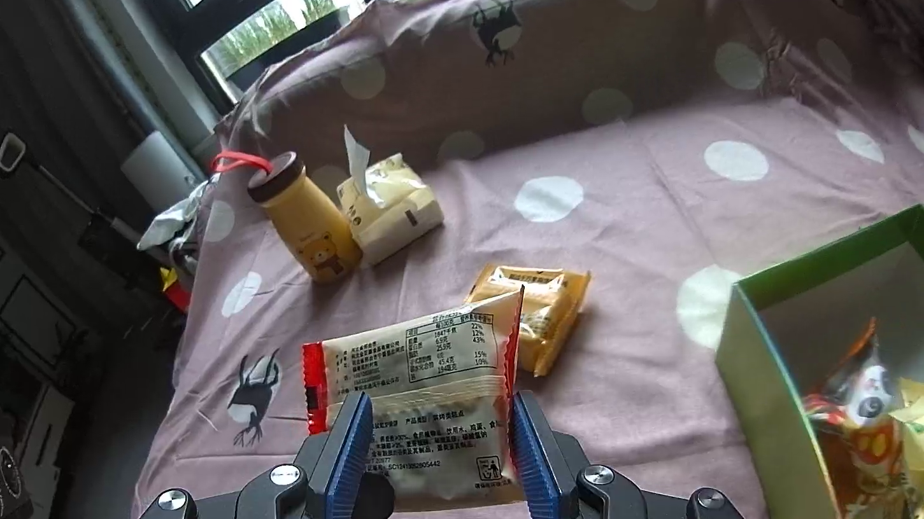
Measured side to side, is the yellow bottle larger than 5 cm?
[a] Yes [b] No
a

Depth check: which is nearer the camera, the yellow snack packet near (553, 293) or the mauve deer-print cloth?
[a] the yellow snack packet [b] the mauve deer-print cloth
a

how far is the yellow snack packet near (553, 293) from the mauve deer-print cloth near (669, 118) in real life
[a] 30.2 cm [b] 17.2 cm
a

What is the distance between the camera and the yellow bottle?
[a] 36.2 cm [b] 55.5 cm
a

